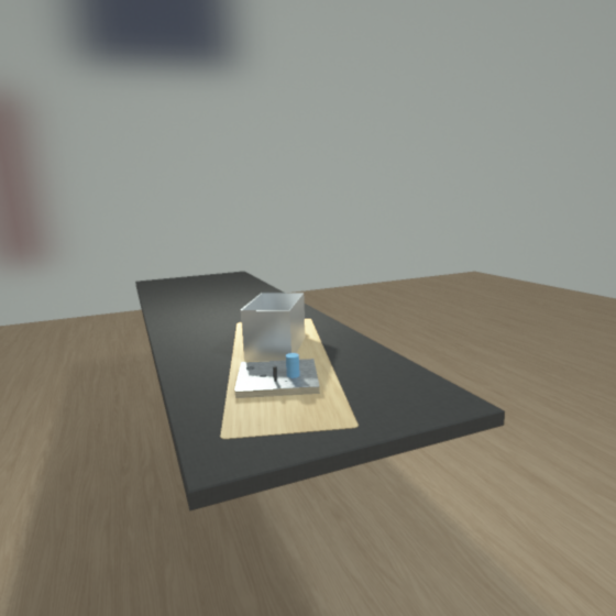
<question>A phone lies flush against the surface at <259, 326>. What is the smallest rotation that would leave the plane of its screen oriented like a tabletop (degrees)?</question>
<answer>90 degrees</answer>
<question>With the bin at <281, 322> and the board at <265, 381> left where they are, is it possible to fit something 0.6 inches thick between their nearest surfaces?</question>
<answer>yes</answer>
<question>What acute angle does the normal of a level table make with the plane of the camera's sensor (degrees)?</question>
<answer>14 degrees</answer>
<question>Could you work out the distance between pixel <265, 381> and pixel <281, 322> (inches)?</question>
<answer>6.5 inches</answer>
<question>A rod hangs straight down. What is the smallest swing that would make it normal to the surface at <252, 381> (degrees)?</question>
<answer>0 degrees</answer>
